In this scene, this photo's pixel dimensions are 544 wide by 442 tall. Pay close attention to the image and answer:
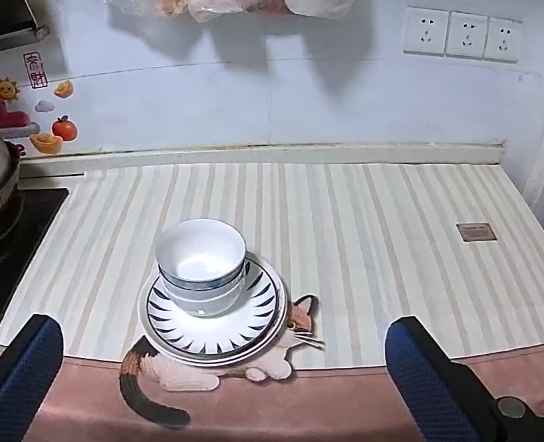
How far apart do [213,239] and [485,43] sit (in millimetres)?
651

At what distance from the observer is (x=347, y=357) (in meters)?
0.536

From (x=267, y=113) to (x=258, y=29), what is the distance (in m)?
0.178

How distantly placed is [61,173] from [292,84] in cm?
55.6

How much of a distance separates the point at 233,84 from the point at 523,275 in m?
0.650

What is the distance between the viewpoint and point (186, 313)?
548 millimetres

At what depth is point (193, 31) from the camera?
683 millimetres

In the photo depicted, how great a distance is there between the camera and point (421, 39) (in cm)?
69.6

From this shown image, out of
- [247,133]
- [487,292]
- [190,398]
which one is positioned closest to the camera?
[190,398]

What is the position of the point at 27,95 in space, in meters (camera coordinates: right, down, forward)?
(-0.520, -0.271, 0.738)

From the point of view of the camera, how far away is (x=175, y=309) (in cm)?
55.0

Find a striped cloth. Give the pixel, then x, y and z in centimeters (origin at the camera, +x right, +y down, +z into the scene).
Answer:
(359, 231), at (15.6, 1.8, 72.3)

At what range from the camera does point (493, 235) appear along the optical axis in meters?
0.709

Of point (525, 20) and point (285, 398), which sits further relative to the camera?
point (525, 20)

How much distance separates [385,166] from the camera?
2.879 ft

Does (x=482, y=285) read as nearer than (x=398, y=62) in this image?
Yes

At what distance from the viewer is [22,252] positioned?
0.668m

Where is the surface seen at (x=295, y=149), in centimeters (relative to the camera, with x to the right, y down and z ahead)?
(5.1, -14.9, 85.8)
